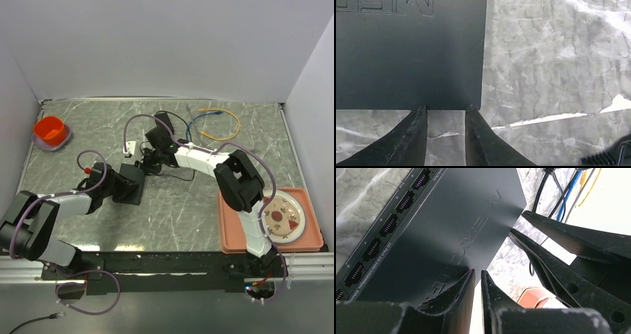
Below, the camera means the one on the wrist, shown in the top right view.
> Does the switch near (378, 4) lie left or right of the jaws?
Left, as far as I can tell.
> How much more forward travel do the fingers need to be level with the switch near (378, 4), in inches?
Looks like 1.2 inches.
